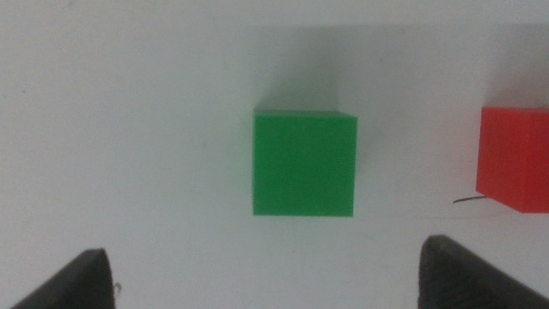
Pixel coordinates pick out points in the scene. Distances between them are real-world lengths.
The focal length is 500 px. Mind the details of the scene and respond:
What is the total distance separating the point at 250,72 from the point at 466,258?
0.197 m

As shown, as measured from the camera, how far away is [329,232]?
297mm

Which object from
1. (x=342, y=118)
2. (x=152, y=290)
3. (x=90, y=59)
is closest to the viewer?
(x=342, y=118)

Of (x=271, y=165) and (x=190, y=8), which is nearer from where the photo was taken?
(x=271, y=165)

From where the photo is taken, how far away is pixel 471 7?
28.5 centimetres

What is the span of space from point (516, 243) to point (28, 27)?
303 mm

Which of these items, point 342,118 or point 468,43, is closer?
point 342,118

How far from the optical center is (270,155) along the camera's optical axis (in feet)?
0.783

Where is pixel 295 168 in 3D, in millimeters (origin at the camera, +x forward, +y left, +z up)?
(240, -10, -7)

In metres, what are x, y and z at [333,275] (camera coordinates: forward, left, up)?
(0.300, -0.035, -0.071)

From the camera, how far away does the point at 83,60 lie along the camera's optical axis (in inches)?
10.77

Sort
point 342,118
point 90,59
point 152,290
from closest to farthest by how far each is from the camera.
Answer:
point 342,118 < point 90,59 < point 152,290

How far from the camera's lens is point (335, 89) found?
286mm

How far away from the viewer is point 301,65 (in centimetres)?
28.3

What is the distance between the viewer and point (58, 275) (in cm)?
10.1

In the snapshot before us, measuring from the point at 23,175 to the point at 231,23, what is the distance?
5.67 inches

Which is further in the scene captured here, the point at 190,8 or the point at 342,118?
the point at 190,8

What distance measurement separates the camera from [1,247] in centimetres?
28.3

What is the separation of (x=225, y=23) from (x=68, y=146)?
11.1cm

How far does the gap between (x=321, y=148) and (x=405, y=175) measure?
0.256ft

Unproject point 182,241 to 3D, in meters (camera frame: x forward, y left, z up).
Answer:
(0.292, 0.053, -0.051)

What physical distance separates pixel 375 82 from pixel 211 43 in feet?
0.309

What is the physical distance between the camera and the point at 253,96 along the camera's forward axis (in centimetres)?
28.4
